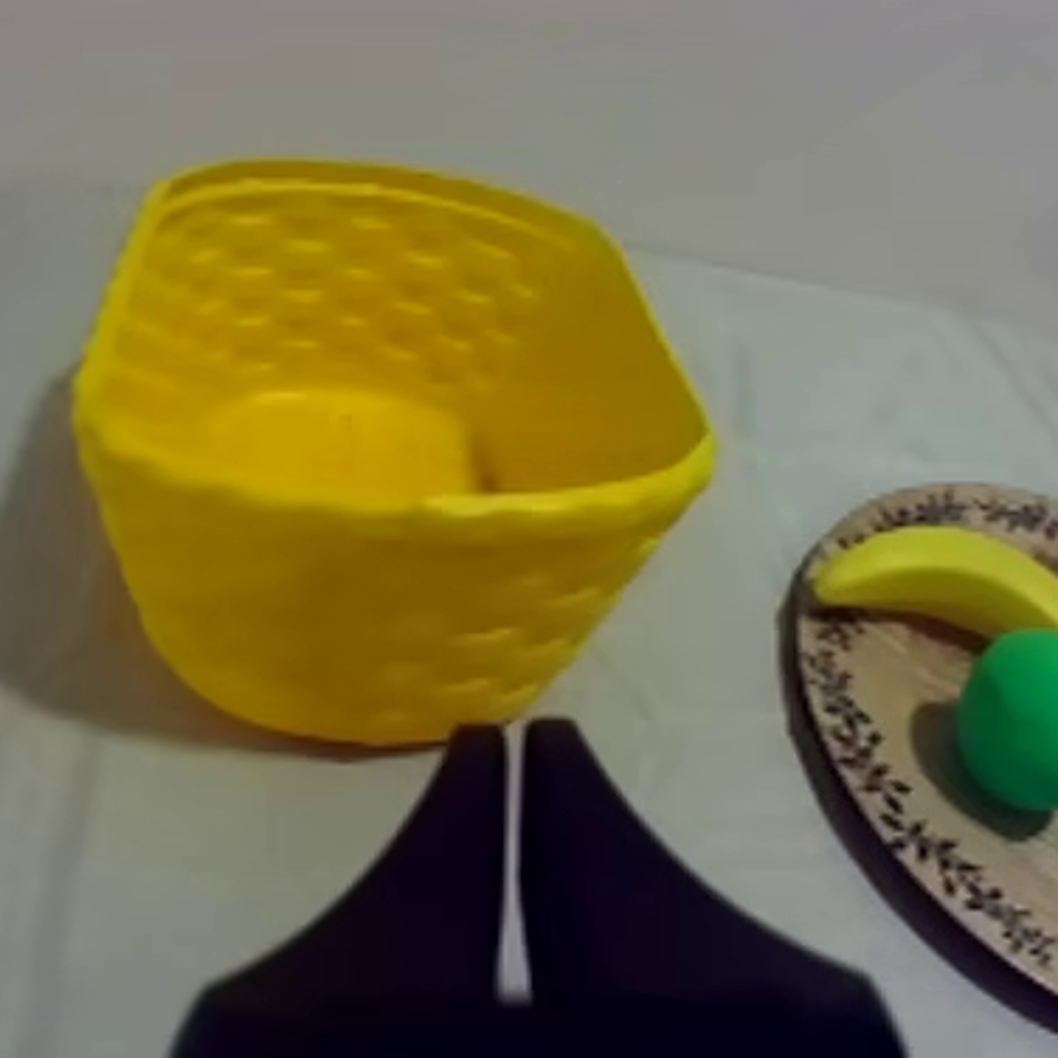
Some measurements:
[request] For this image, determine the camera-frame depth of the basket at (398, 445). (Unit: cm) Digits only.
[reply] 48.0
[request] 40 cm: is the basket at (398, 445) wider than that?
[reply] no
